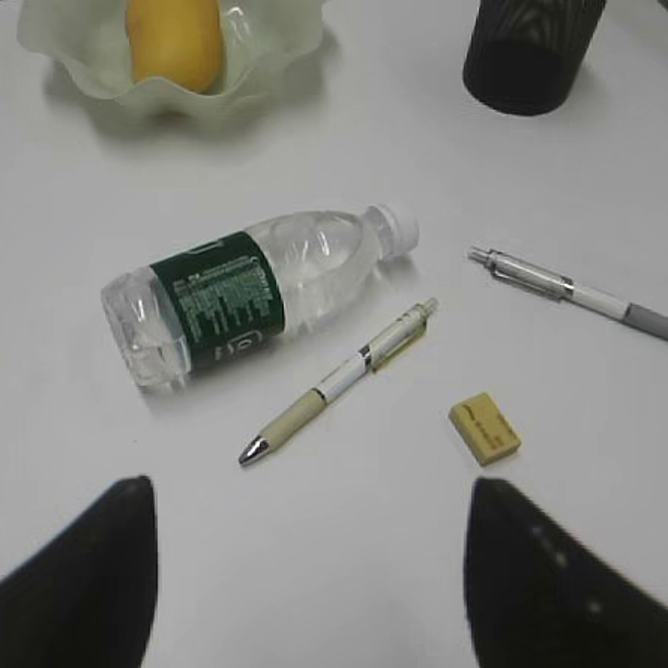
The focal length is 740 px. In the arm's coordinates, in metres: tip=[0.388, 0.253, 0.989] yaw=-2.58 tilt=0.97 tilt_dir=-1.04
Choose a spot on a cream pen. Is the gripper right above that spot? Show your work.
Cream pen: pixel (338, 383)
Going straight down, the gripper lands: below the image
Gap right in the image ≈ 0.029 m
Gap up in the image ≈ 0.159 m
Image right, in the arm's axes = (cos(yaw), sin(yaw)) = (cos(-2.58), sin(-2.58)) = (-0.846, -0.533)
Image up, in the arm's axes = (-sin(yaw), cos(yaw)) = (0.533, -0.846)
Move = gap right × image right + gap up × image up = 0.029 × (-0.846, -0.533) + 0.159 × (0.533, -0.846) = (0.060, -0.150) m
Target = tip + move = (0.388, 0.253) + (0.060, -0.150) = (0.448, 0.103) m
Length of the move = √(0.060² + (-0.150)²) = 0.162 m
Lined up (within 0.02 m)? 0.162 ≥ 0.02, so no
